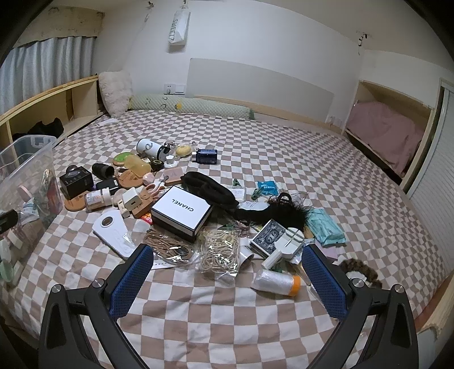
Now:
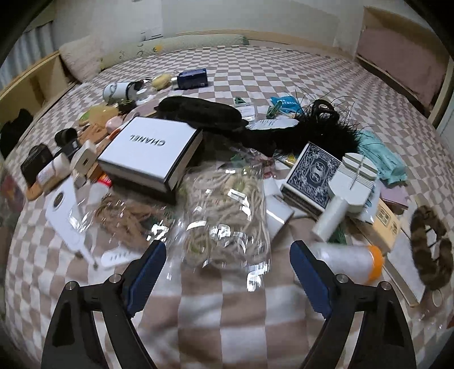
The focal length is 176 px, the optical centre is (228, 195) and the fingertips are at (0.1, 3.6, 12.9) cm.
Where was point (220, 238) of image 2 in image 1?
[218, 259]
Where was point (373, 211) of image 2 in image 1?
[300, 258]
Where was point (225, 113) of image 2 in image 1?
[227, 199]
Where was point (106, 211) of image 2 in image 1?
[151, 238]
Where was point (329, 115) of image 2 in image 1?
[286, 204]
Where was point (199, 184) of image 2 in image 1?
[210, 235]
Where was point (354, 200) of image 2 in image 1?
[286, 251]
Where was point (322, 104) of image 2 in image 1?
[284, 196]
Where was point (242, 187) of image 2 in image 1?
[230, 239]
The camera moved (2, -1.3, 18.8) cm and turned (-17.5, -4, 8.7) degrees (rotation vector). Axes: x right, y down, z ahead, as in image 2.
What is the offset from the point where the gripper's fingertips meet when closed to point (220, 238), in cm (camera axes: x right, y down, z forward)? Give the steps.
Match in image 1: (218, 259)
Lens distortion: too large to triangulate
Estimated depth ≈ 12.9 cm
Right of the camera = (x − centre x) × depth / focal length = (220 − 228) × 12.9 / 176 = -0.6 cm
Down from the camera = (y − centre y) × depth / focal length = (238 − 195) × 12.9 / 176 = 3.2 cm
Offset = (right, down, depth) − fingertips = (-0.6, 3.2, 12.9) − (0.1, 3.6, 12.9) = (-0.7, -0.4, 0.0) cm
Between the fingers? yes
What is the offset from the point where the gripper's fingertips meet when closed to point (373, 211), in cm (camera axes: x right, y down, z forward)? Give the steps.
Match in image 1: (300, 258)
Lens distortion: too large to triangulate
Estimated depth ≈ 14.3 cm
Right of the camera ≈ 15.9 cm
Down from the camera ≈ 1.7 cm
Offset = (right, down, depth) − fingertips = (15.9, 1.7, 14.3) − (0.1, 3.6, 12.9) = (15.8, -1.9, 1.4) cm
Between the fingers? no
